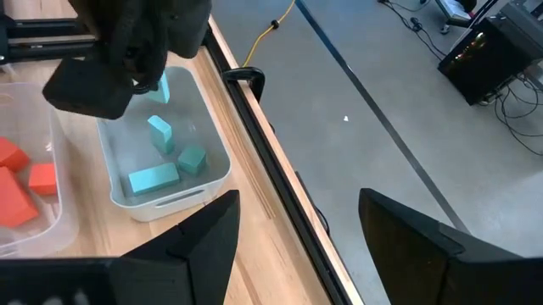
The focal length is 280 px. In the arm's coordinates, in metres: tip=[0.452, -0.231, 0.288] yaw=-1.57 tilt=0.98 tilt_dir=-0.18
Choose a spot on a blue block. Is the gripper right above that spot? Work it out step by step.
Blue block: pixel (161, 128)
Spot straight below the gripper: (224, 295)
Error right in the image ≈ -0.111 m
Error up in the image ≈ 0.187 m
Image right, in the arm's axes = (cos(yaw), sin(yaw)) = (cos(-1.57), sin(-1.57)) = (0.001, -1.000)
Image up, in the arm's axes = (-sin(yaw), cos(yaw)) = (1.000, 0.001)
Move = error right × image right + error up × image up = -0.111 × (0.001, -1.000) + 0.187 × (1.000, 0.001) = (0.187, 0.111) m
Target = tip + move = (0.452, -0.231) + (0.187, 0.111) = (0.639, -0.120) m
Length of the move = √(0.187² + 0.111²) = 0.217 m
Lined up (within 0.02 m)? 0.217 ≥ 0.02, so no
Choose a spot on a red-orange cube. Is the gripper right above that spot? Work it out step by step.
Red-orange cube: pixel (42, 182)
Spot straight below the gripper: (224, 295)
Error right in the image ≈ -0.229 m
Error up in the image ≈ 0.105 m
Image right, in the arm's axes = (cos(yaw), sin(yaw)) = (cos(-1.57), sin(-1.57)) = (0.001, -1.000)
Image up, in the arm's axes = (-sin(yaw), cos(yaw)) = (1.000, 0.001)
Move = error right × image right + error up × image up = -0.229 × (0.001, -1.000) + 0.105 × (1.000, 0.001) = (0.105, 0.229) m
Target = tip + move = (0.452, -0.231) + (0.105, 0.229) = (0.557, -0.002) m
Length of the move = √(0.105² + 0.229²) = 0.252 m
Lined up (within 0.02 m)? 0.252 ≥ 0.02, so no
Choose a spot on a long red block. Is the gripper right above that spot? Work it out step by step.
Long red block: pixel (18, 207)
Spot straight below the gripper: (224, 295)
Error right in the image ≈ -0.240 m
Error up in the image ≈ 0.073 m
Image right, in the arm's axes = (cos(yaw), sin(yaw)) = (cos(-1.57), sin(-1.57)) = (0.001, -1.000)
Image up, in the arm's axes = (-sin(yaw), cos(yaw)) = (1.000, 0.001)
Move = error right × image right + error up × image up = -0.240 × (0.001, -1.000) + 0.073 × (1.000, 0.001) = (0.073, 0.240) m
Target = tip + move = (0.452, -0.231) + (0.073, 0.240) = (0.525, 0.009) m
Length of the move = √(0.073² + 0.240²) = 0.251 m
Lined up (within 0.02 m)? 0.251 ≥ 0.02, so no
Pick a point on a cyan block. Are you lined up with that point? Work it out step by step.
Cyan block: pixel (157, 177)
Spot straight below the gripper: (224, 295)
Error right in the image ≈ -0.109 m
Error up in the image ≈ 0.139 m
Image right, in the arm's axes = (cos(yaw), sin(yaw)) = (cos(-1.57), sin(-1.57)) = (0.001, -1.000)
Image up, in the arm's axes = (-sin(yaw), cos(yaw)) = (1.000, 0.001)
Move = error right × image right + error up × image up = -0.109 × (0.001, -1.000) + 0.139 × (1.000, 0.001) = (0.139, 0.109) m
Target = tip + move = (0.452, -0.231) + (0.139, 0.109) = (0.591, -0.122) m
Length of the move = √(0.139² + 0.109²) = 0.177 m
Lined up (within 0.02 m)? 0.177 ≥ 0.02, so no
